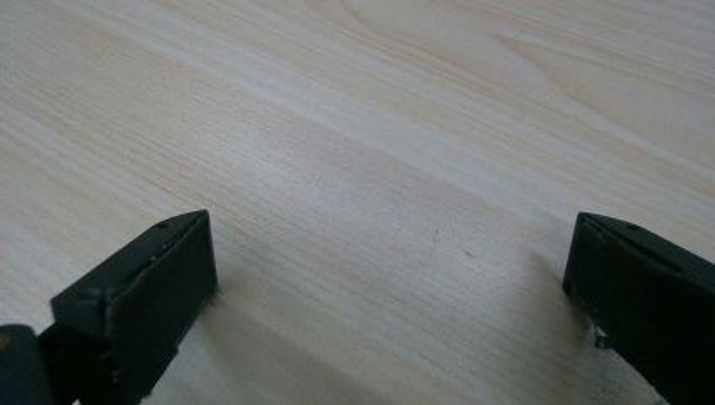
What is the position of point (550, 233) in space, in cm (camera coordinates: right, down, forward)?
(5.6, 0.9, 10.6)

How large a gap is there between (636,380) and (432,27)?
5.20 inches

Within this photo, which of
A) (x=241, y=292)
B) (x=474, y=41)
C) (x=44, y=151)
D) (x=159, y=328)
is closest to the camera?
(x=159, y=328)

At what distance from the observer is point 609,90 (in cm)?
13.1

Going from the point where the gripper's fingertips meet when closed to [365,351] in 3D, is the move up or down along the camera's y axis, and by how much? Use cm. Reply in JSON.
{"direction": "down", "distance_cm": 3.1}

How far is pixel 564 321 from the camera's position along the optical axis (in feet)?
0.31

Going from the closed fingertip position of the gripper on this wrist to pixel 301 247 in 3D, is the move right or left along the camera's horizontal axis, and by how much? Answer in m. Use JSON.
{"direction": "left", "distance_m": 0.025}

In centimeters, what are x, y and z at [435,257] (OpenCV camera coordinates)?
(2.2, 1.6, 10.3)

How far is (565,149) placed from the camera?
0.12 metres

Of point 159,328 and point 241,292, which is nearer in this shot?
point 159,328

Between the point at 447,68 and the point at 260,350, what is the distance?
0.11 m

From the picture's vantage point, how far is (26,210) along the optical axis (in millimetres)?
110

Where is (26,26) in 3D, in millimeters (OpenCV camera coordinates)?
(-133, -71, 147)

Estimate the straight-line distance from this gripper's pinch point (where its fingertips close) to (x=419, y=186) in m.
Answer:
0.01

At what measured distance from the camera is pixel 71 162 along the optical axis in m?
0.12

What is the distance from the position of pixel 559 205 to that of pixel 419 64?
7.0cm

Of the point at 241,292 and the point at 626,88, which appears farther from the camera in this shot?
the point at 626,88

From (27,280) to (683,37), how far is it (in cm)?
23.9

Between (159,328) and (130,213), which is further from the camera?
(130,213)

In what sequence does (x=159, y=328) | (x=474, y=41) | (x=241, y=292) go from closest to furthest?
(x=159, y=328) < (x=241, y=292) < (x=474, y=41)

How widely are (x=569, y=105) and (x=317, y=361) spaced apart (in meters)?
0.12

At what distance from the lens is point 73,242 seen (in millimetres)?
105

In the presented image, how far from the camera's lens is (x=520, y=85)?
0.13 metres

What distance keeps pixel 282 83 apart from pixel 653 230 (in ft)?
0.42

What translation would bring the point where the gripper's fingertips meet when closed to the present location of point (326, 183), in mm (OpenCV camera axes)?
(-18, -12, 2)

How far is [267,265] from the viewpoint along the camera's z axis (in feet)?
0.34

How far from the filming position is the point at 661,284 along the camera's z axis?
0.203ft
